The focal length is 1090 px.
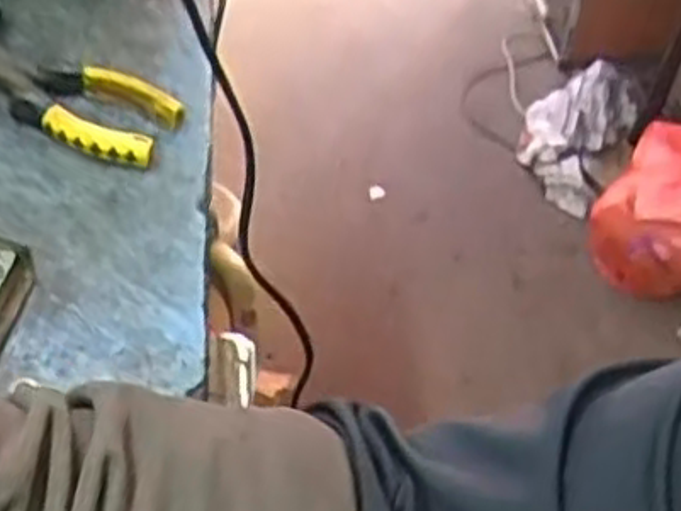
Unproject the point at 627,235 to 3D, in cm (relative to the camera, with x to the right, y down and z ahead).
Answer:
(44.4, -3.1, 174.1)

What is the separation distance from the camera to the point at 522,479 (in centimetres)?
34.2

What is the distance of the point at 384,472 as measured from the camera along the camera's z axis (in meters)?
0.386

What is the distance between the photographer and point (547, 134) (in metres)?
2.154

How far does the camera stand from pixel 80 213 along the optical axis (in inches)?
21.77

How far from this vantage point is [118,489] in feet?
1.081

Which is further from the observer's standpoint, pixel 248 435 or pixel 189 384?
pixel 189 384

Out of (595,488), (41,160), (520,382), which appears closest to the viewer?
(595,488)

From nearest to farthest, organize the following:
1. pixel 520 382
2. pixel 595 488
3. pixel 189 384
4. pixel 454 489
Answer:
pixel 595 488 → pixel 454 489 → pixel 189 384 → pixel 520 382

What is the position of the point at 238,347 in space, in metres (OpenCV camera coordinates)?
(-0.050, 0.045, 0.527)

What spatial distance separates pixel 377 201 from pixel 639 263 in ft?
1.532

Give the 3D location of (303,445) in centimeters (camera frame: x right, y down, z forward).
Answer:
(-1.3, 6.8, 38.6)

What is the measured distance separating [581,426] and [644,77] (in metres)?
2.041

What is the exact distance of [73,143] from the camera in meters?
0.582

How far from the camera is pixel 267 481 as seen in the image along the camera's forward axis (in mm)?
359

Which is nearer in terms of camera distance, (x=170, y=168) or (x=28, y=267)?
(x=28, y=267)

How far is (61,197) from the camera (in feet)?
1.839

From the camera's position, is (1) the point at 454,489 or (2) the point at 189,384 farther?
(2) the point at 189,384

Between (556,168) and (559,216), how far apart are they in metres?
0.183

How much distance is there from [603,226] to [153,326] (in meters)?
1.388

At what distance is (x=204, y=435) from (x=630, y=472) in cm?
13.7

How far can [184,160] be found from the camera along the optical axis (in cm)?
59.0

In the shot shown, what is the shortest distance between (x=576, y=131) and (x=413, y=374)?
2.249ft
